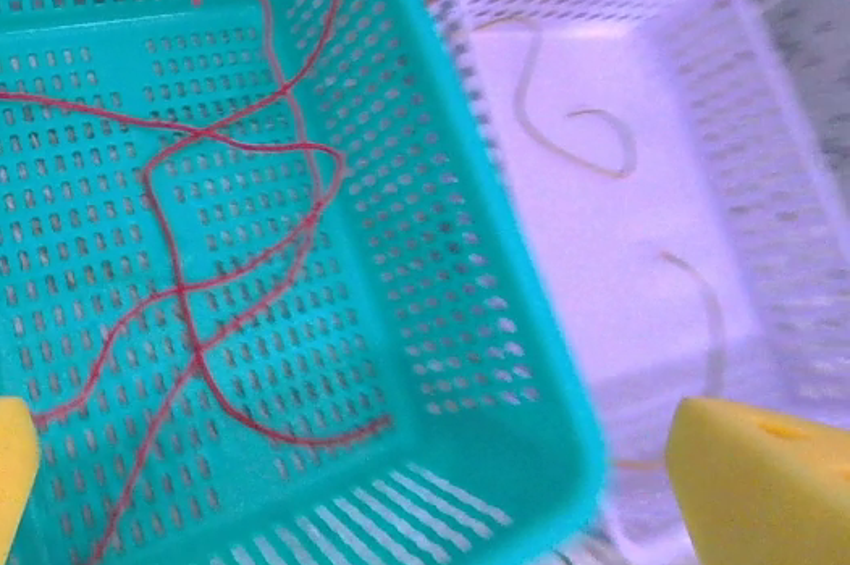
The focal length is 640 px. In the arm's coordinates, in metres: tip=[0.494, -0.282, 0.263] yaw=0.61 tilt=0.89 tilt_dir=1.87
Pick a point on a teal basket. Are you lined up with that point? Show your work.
Teal basket: pixel (461, 212)
Going straight down, the gripper lands at: (173, 447)
Gap right in the picture ≈ 0.113 m
Gap up in the picture ≈ 0.104 m
Picture right, in the arm's axes = (cos(yaw), sin(yaw)) = (cos(0.61), sin(0.61)) = (0.820, 0.573)
Picture up, in the arm's axes = (-sin(yaw), cos(yaw)) = (-0.573, 0.820)
Move = gap right * picture right + gap up * picture up = 0.113 * (0.820, 0.573) + 0.104 * (-0.573, 0.820) = (0.033, 0.150) m
Target = tip + move = (0.494, -0.282) + (0.033, 0.150) = (0.527, -0.132) m
Distance to move = sqrt(0.033^2 + 0.150^2) = 0.154 m
Lined up (within 0.02 m)? 0.154 >= 0.02, so no
